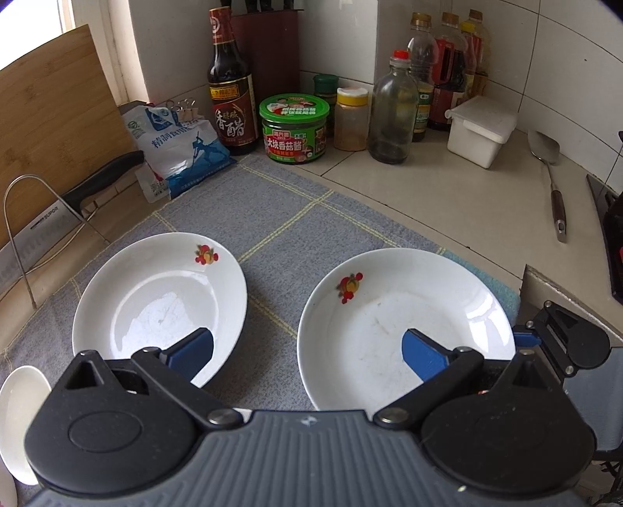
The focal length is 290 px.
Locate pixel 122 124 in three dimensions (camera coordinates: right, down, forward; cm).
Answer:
(-25.6, -18.9, 30.6)

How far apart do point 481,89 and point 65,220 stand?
86.3cm

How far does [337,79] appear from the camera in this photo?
398mm

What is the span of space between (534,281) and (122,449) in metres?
0.409

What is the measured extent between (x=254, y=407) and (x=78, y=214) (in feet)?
1.032

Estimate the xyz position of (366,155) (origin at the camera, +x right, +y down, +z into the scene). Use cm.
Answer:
(9.3, -16.9, 43.4)

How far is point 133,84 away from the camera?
35.8 cm

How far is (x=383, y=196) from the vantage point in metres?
0.365

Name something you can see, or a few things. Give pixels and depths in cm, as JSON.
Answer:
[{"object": "green jar", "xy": [294, 129], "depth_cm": 37.1}, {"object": "vinegar bottle", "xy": [230, 90], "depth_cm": 35.4}, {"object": "desk", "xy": [448, 203], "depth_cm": 35.7}]

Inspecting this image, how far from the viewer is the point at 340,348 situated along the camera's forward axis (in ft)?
0.747

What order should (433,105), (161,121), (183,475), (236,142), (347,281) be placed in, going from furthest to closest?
1. (433,105)
2. (236,142)
3. (161,121)
4. (347,281)
5. (183,475)

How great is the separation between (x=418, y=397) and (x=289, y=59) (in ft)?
1.663

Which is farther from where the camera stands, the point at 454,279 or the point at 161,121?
the point at 161,121

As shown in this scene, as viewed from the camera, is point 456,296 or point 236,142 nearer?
point 456,296

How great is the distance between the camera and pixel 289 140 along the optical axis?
0.385 metres

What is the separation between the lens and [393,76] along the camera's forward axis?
0.324 m

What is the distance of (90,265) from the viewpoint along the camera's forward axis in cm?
29.9

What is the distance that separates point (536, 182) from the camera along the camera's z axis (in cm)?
41.0
